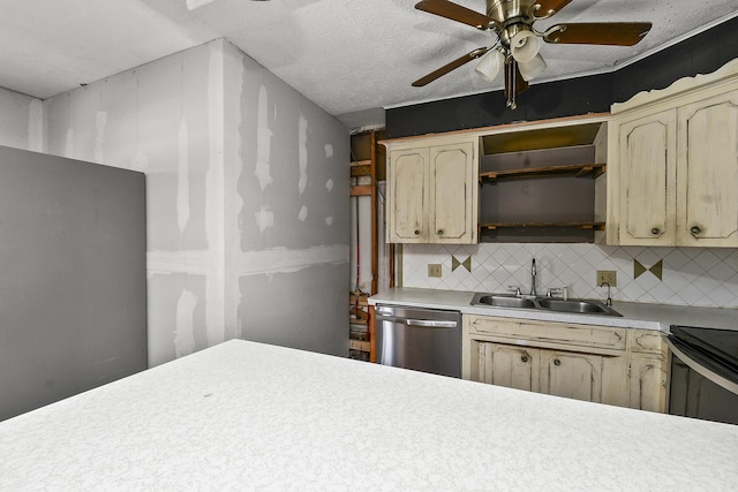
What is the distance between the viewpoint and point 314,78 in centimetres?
233

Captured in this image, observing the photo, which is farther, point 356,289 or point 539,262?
point 356,289

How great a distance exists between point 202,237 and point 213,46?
3.68 ft

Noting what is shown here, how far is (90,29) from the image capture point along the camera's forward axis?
1772 millimetres

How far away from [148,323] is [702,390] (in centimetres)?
302

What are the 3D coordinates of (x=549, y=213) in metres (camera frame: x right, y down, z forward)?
(1.44, -0.26, 2.55)

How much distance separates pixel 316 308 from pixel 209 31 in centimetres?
202

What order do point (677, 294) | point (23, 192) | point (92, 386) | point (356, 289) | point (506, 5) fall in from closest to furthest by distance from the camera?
point (506, 5), point (23, 192), point (92, 386), point (677, 294), point (356, 289)

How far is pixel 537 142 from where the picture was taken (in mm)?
2510

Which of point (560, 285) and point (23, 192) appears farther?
point (560, 285)

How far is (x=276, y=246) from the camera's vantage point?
227cm

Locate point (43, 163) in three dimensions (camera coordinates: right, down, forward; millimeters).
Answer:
(-1618, -412, 1592)

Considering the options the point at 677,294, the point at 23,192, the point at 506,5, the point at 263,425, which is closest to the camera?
the point at 263,425

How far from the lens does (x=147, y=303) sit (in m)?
2.09

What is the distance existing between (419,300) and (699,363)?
146 centimetres

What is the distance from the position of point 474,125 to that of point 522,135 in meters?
0.37

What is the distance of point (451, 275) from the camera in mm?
2814

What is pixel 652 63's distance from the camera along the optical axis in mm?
1983

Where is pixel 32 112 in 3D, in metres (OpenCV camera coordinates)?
(-2.66, -1.06, 2.54)

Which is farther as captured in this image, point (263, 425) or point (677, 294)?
point (677, 294)

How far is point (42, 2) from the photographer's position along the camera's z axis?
62.3 inches

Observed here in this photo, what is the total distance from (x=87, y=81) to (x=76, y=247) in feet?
4.58

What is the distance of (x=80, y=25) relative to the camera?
1.75 meters
